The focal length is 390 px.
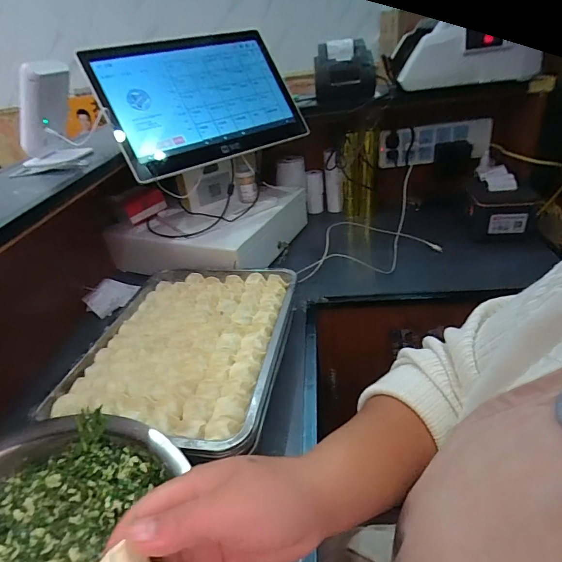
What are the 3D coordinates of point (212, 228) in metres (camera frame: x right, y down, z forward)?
(-0.142, -0.109, 0.803)

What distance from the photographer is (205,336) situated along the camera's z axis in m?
0.60

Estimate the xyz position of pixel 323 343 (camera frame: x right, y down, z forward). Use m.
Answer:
(0.092, 0.135, 0.840)

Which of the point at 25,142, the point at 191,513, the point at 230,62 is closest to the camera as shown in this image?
the point at 191,513

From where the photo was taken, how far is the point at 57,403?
0.50 m

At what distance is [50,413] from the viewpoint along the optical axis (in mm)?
488

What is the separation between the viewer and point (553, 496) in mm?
170

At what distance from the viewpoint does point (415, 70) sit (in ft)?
2.57

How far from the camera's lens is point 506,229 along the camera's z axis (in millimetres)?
834

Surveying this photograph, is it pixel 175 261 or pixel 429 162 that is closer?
pixel 175 261

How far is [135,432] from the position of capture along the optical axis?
0.41m

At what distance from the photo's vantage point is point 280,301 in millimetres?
669

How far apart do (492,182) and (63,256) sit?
931mm

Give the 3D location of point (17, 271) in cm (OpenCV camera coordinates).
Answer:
(-47.5, -1.7, 69.7)

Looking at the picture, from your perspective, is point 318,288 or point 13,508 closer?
point 13,508

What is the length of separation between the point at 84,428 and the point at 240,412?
17.2 centimetres

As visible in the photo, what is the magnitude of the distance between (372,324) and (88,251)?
646 mm

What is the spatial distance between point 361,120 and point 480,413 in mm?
795

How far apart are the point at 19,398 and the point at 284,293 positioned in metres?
0.46

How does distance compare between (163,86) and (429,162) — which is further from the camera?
(429,162)

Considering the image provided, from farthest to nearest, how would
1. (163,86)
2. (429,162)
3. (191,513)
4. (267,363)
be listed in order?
(429,162)
(163,86)
(267,363)
(191,513)

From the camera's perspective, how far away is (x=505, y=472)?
0.641 ft

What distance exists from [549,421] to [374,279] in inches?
29.91
